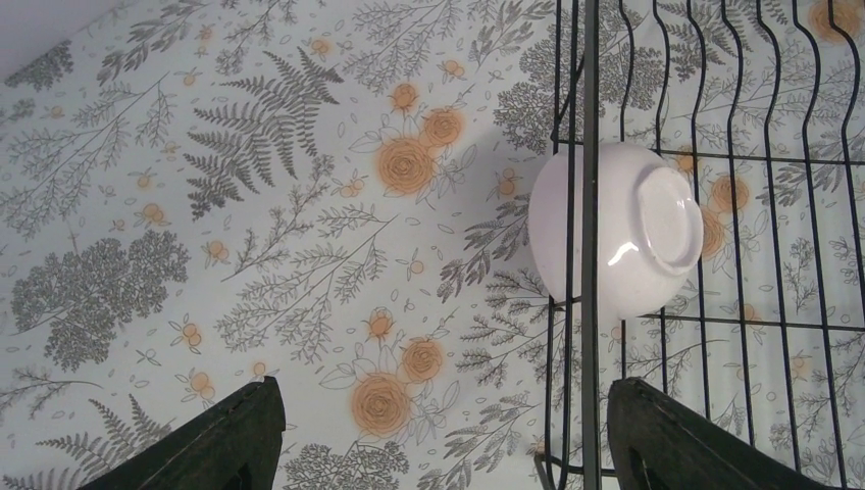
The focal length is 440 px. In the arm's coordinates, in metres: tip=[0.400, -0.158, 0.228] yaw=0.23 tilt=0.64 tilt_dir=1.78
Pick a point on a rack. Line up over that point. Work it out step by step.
Rack: pixel (591, 408)
Where the gripper would land: (441, 357)
Error right in the picture: about 0.053 m
Error up in the picture: about -0.012 m
Picture right, in the arm's axes = (cos(yaw), sin(yaw)) = (cos(0.23), sin(0.23)) = (0.974, 0.228)
Picture up, in the arm's axes = (-sin(yaw), cos(yaw)) = (-0.228, 0.974)
Move = error right * picture right + error up * picture up = 0.053 * (0.974, 0.228) + (-0.012) * (-0.228, 0.974) = (0.054, 0.000) m
Goal = tip + move = (0.400, -0.158) + (0.054, 0.000) = (0.454, -0.158) m
Distance to move = sqrt(0.054^2 + 0.000^2) = 0.054 m
Lined up already (within 0.02 m)? 0.054 >= 0.02, so no
